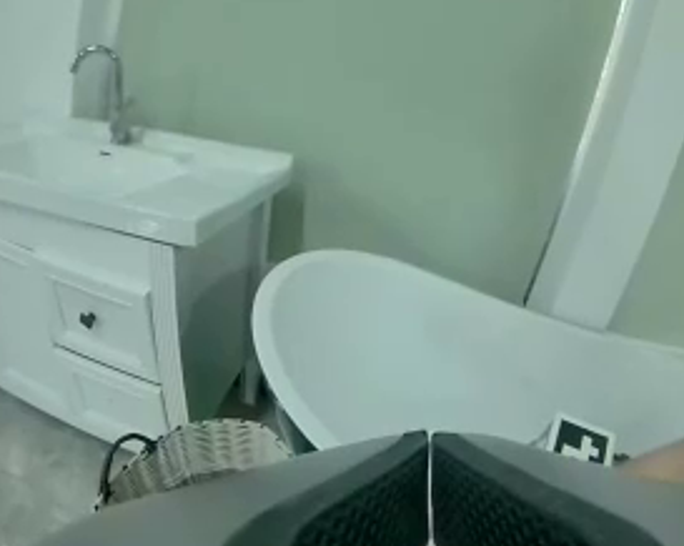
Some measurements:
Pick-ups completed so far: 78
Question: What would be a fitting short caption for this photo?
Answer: Bathroom with white tub and vanity

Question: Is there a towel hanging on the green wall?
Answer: No, the wall is bare

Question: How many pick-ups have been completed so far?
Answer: So far, 78 pick-ups have been completed.

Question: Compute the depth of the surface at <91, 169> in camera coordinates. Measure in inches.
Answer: Somewhere near 39.6 inches.

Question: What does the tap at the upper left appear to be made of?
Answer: Shiny metal, like chrome

